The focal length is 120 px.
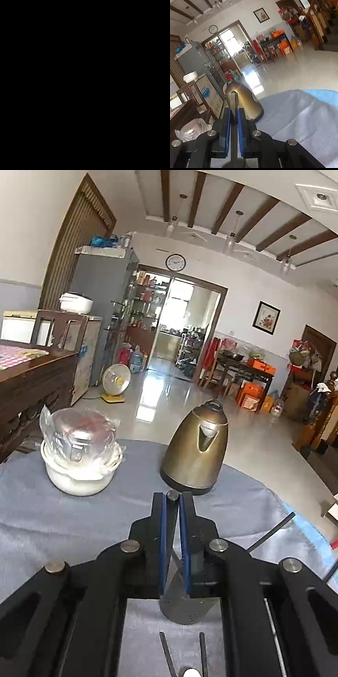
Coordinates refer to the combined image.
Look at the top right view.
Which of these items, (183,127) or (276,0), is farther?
(276,0)

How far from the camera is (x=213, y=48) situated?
4.31 meters

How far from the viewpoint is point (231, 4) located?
363.6 cm

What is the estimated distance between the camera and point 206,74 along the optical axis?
2766 mm

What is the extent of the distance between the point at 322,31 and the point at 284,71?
1.54m

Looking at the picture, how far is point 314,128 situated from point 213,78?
283.0 centimetres

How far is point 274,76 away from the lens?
2.74m

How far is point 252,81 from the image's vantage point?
3.23 metres

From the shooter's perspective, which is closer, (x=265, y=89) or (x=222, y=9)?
(x=265, y=89)

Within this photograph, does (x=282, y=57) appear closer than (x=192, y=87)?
No

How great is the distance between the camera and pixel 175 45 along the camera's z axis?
281.3cm

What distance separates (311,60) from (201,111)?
2.47 metres

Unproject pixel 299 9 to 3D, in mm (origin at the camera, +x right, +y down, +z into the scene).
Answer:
(1283, -1901, 2382)

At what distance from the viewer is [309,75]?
6.238 ft

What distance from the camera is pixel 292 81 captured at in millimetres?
2082

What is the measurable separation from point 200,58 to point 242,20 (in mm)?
2513

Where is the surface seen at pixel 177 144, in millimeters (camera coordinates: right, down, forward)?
(-47, 40, 54)
